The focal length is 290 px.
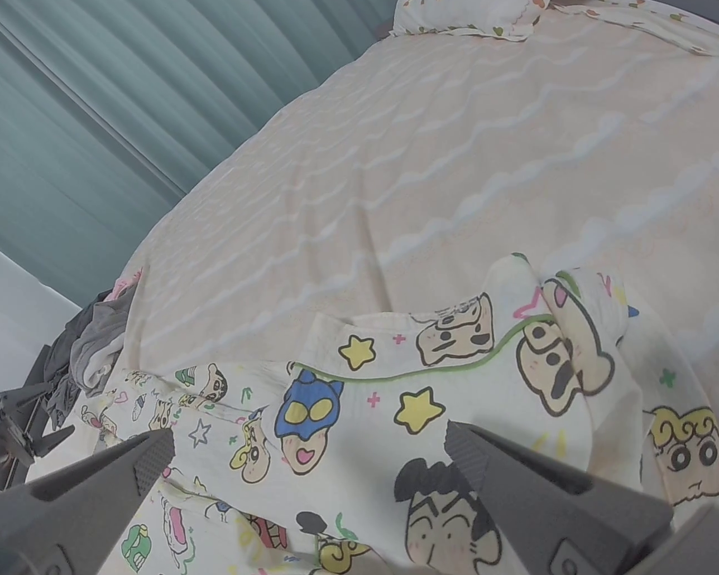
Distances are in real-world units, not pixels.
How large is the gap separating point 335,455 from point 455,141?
28.3 centimetres

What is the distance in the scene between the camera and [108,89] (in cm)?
92.0

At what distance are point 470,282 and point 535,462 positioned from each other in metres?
0.124

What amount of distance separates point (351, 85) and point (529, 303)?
742 mm

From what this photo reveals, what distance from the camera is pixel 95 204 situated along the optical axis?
130.3 cm

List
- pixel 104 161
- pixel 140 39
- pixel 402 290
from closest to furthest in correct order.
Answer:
pixel 402 290
pixel 140 39
pixel 104 161

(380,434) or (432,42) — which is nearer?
(380,434)

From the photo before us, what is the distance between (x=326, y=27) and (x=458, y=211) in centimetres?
142.4

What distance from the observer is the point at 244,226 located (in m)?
0.439

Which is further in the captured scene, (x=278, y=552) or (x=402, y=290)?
(x=402, y=290)

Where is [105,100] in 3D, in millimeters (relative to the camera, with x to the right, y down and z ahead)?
(-1244, -985, 944)

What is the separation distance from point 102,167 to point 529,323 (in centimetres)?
197.7

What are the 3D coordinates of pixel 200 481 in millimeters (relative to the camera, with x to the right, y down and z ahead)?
(-106, 138, 158)

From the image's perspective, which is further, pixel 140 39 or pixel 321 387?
pixel 140 39

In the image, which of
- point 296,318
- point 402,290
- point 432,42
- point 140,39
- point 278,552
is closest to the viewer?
point 278,552

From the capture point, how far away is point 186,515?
145 millimetres

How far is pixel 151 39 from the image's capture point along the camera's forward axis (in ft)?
2.775

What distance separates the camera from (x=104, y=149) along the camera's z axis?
3.612ft

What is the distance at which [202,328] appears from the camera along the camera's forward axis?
320 millimetres

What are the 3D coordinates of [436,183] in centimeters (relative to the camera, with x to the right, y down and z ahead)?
(6.9, -9.0, 24.7)

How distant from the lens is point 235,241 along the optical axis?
1.397 feet

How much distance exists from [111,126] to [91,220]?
0.713 m

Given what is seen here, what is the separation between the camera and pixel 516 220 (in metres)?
0.182
